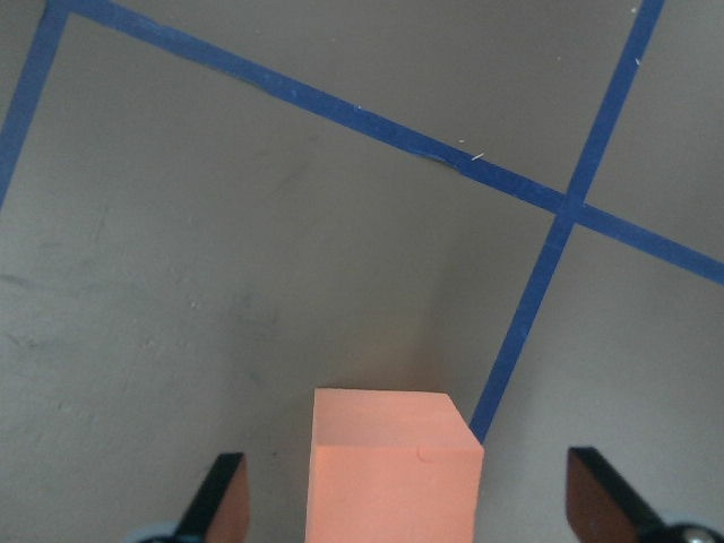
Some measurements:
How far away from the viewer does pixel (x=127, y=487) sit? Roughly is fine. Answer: It's 24 cm away.
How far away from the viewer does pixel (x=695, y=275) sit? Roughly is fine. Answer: It's 25 cm away.
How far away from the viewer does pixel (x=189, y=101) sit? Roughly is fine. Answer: It's 22 cm away.
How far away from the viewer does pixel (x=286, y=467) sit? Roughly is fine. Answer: It's 25 cm away.
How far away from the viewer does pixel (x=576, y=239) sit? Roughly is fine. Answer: It's 25 cm away.
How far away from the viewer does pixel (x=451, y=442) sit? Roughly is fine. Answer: It's 20 cm away.
